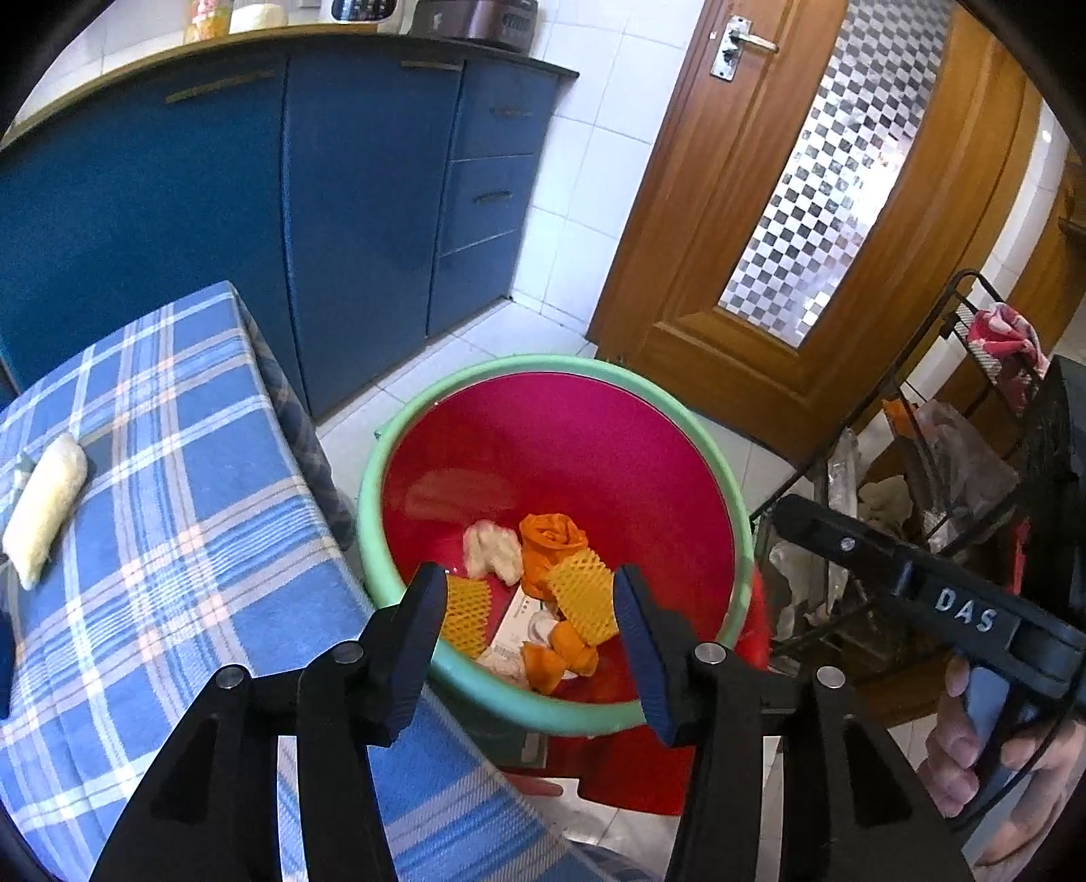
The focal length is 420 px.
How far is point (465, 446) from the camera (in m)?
0.31
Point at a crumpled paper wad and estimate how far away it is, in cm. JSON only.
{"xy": [493, 551], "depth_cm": 42.9}
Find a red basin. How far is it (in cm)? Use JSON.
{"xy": [544, 435], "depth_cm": 34.2}
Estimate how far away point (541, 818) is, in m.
0.12
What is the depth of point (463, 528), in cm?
42.9
